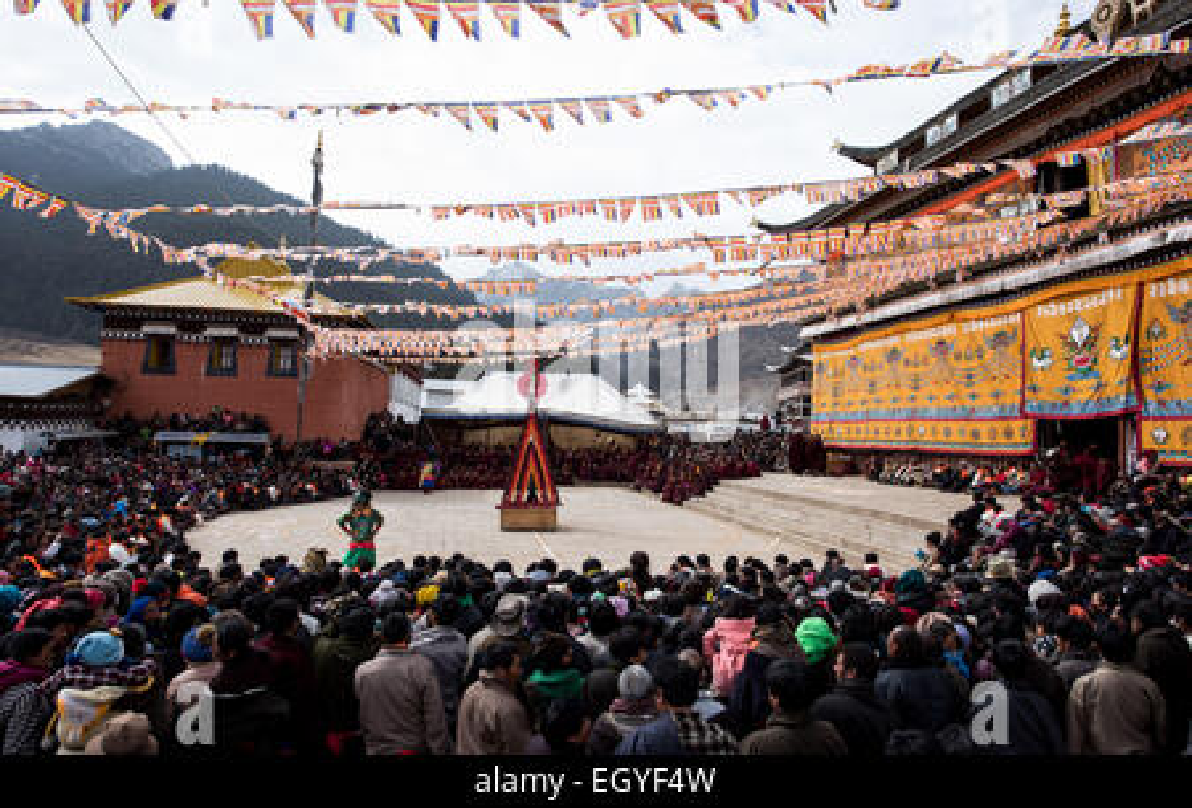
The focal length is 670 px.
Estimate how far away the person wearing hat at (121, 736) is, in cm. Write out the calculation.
Edge pixels: (85, 746), (158, 745)
Actual size ≈ 28.9 cm
Size in the image = sqrt((158 - 85)^2 + (746 - 745)^2) = 73 px
Distance from the camera = focal length * actual size / size in the image = 670 * 28.9 / 73 = 265.2 cm
